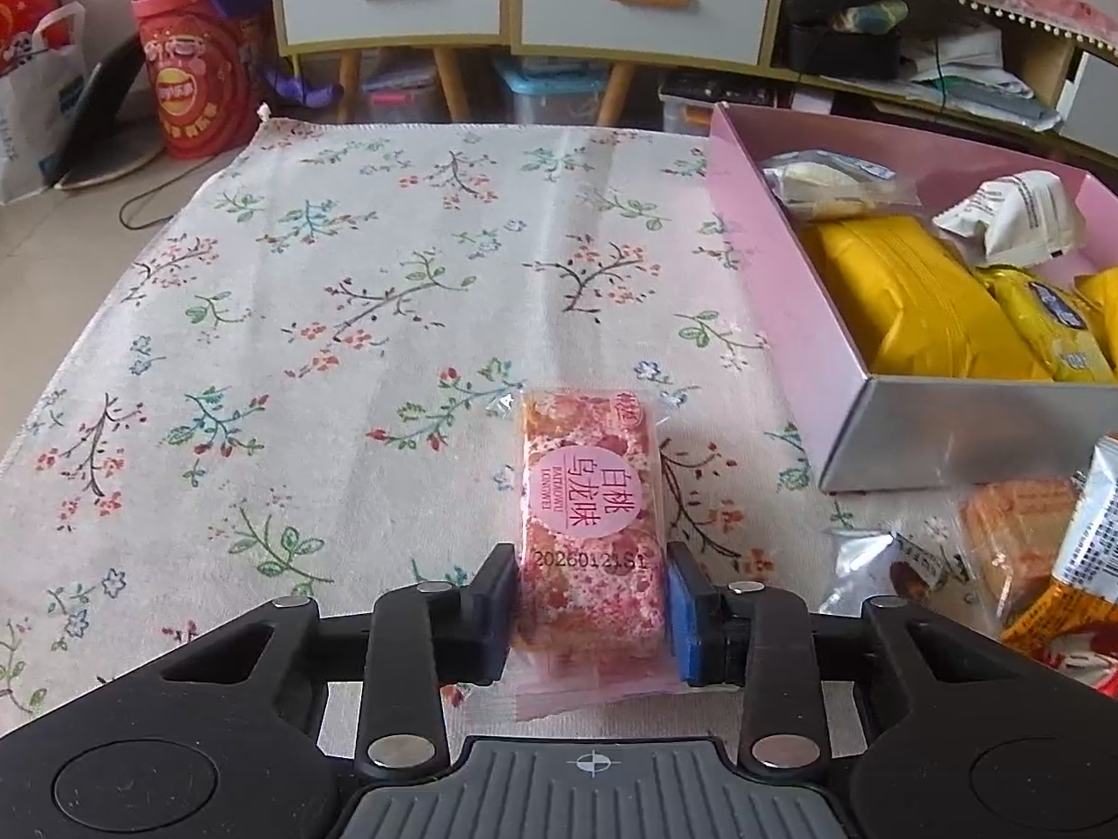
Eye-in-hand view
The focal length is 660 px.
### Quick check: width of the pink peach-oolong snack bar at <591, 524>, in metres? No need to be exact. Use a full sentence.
The span of the pink peach-oolong snack bar at <591, 524> from edge to edge is 0.03 metres.

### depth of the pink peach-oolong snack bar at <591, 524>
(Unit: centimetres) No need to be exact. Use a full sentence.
In this image, the depth of the pink peach-oolong snack bar at <591, 524> is roughly 14 centimetres.

